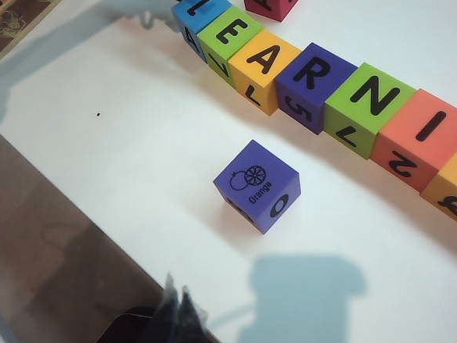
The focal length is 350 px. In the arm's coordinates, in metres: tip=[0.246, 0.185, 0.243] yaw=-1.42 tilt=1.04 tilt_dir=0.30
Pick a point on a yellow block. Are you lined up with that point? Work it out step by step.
Yellow block: at (265, 55)
Spot straight below the gripper: (269, 332)
Error right in the picture ≈ 0.017 m
Error up in the picture ≈ 0.237 m
Picture right, in the arm's axes = (cos(yaw), sin(yaw)) = (cos(-1.42), sin(-1.42)) = (0.150, -0.989)
Picture up, in the arm's axes = (-sin(yaw), cos(yaw)) = (0.989, 0.150)
Move = error right · picture right + error up · picture up = 0.017 · (0.150, -0.989) + 0.237 · (0.989, 0.150) = (0.237, 0.019) m
Goal = tip + move = (0.246, 0.185) + (0.237, 0.019) = (0.483, 0.204) m
Length of the move = √(0.237² + 0.019²) = 0.238 m
Lined up (within 0.02 m)? 0.238 ≥ 0.02, so no
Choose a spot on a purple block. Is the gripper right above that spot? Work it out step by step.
Purple block: at (256, 184)
Spot straight below the gripper: (269, 332)
Error right in the picture ≈ 0.002 m
Error up in the picture ≈ 0.108 m
Picture right, in the arm's axes = (cos(yaw), sin(yaw)) = (cos(-1.42), sin(-1.42)) = (0.150, -0.989)
Picture up, in the arm's axes = (-sin(yaw), cos(yaw)) = (0.989, 0.150)
Move = error right · picture right + error up · picture up = 0.002 · (0.150, -0.989) + 0.108 · (0.989, 0.150) = (0.107, 0.014) m
Goal = tip + move = (0.246, 0.185) + (0.107, 0.014) = (0.353, 0.199) m
Length of the move = √(0.107² + 0.014²) = 0.108 m
Lined up (within 0.02 m)? 0.108 ≥ 0.02, so no
